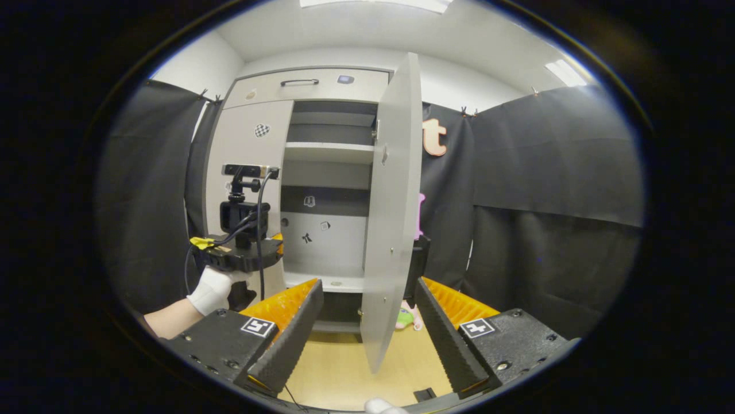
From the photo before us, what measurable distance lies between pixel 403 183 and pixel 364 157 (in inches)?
14.81

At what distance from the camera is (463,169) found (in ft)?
3.56

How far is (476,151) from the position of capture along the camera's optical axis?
106.2 centimetres

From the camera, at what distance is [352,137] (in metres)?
0.72

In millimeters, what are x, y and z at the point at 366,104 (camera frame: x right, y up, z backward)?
(-6, 347, -447)

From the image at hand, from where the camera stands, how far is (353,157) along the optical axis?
580 mm

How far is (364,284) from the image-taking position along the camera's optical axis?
491mm

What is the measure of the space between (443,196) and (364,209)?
576 millimetres

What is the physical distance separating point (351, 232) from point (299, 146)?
0.49 metres

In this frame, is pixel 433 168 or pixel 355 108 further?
pixel 433 168

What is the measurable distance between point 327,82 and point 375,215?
45.8 centimetres

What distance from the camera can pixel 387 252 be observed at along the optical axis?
0.28m

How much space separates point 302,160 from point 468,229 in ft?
3.66

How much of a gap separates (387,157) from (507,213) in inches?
37.51

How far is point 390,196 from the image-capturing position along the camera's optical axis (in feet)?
0.92

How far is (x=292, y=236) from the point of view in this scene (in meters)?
0.78

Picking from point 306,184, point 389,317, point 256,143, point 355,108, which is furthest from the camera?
point 306,184

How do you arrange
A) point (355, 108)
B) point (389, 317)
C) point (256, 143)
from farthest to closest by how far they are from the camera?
1. point (355, 108)
2. point (256, 143)
3. point (389, 317)

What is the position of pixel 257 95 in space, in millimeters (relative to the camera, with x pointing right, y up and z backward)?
(-335, 397, -373)

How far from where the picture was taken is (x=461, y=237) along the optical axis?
44.50 inches

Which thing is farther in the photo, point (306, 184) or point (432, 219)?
point (432, 219)

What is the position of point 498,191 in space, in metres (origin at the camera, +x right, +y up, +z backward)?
(0.783, 0.138, -0.902)
